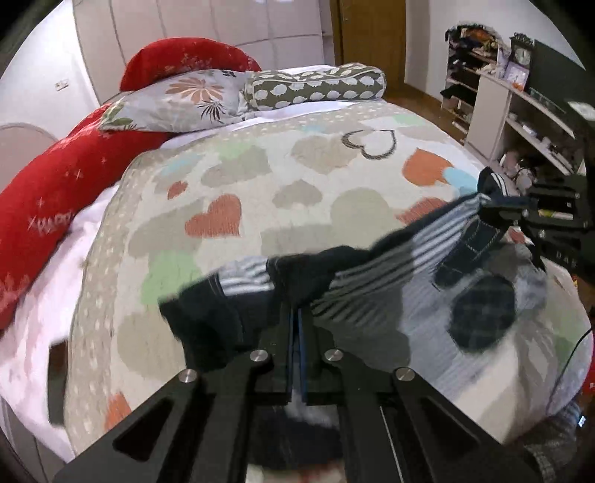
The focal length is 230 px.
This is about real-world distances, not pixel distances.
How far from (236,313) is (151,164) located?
489 millimetres

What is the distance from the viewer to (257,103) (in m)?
0.535

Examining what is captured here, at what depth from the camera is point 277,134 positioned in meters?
0.441

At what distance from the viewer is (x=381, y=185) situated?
1.037 ft

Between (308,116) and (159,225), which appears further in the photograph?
(308,116)

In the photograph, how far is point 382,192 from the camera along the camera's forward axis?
1.008ft

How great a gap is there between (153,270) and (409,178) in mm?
406

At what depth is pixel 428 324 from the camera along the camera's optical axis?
0.598 feet

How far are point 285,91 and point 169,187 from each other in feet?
1.306

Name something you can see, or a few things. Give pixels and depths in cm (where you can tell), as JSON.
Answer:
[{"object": "striped pants", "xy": [391, 260]}, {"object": "heart-patterned quilt", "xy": [297, 178], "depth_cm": 34.4}, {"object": "floral pillow", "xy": [185, 100], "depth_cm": 45.3}, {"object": "dotted bolster", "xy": [312, 86], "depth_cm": 51.4}]

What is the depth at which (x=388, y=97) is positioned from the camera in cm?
206.3

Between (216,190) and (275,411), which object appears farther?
(216,190)

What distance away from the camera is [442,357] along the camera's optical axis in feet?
0.537

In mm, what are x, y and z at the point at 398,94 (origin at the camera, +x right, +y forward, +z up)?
(1272, 2136, 1919)

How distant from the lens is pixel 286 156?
1.263ft

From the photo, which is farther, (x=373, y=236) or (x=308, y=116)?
(x=308, y=116)

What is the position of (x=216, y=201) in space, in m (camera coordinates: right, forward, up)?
(-0.123, 0.336, 0.076)

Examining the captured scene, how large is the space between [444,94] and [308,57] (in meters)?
1.287
